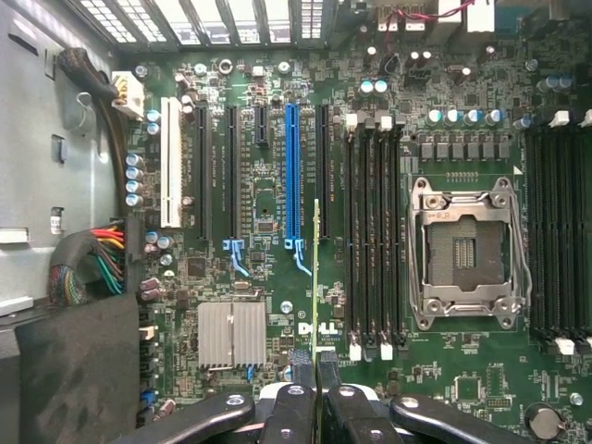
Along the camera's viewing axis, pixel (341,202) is 25.0 cm out.
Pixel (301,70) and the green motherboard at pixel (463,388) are 24.6 cm apart.
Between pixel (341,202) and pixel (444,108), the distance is 9.6 cm.
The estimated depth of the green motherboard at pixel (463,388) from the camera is 24.6 cm.
